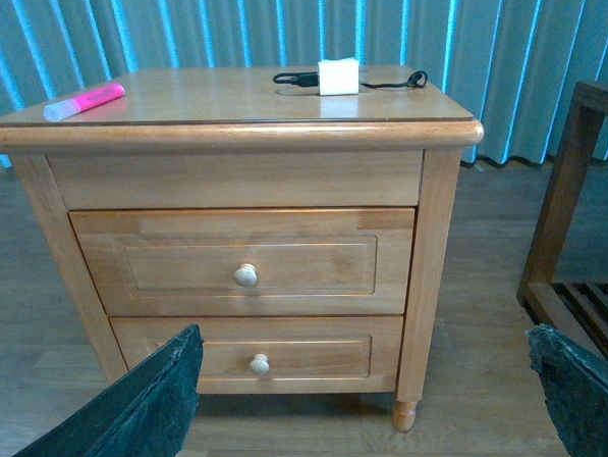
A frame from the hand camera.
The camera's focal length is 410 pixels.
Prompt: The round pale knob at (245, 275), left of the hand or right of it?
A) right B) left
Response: B

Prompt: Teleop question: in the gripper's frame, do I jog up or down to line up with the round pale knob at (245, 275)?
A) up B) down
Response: B

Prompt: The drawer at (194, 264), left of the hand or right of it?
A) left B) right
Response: A

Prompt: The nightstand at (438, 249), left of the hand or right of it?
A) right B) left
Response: A

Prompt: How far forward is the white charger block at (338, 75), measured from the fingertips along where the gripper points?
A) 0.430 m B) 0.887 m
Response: A

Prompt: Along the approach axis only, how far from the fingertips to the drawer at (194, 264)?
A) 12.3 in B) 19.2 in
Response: A

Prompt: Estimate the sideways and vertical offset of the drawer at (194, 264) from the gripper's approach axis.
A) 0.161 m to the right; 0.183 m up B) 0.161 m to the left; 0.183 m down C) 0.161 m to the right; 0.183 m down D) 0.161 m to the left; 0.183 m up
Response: B

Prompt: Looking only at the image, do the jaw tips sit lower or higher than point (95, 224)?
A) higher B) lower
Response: B

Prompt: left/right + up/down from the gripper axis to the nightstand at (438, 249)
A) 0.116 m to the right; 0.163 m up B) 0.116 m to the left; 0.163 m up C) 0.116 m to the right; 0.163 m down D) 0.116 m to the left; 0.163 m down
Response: C

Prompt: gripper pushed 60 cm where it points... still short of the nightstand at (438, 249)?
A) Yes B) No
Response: B

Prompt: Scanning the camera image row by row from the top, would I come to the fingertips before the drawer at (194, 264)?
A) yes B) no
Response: B

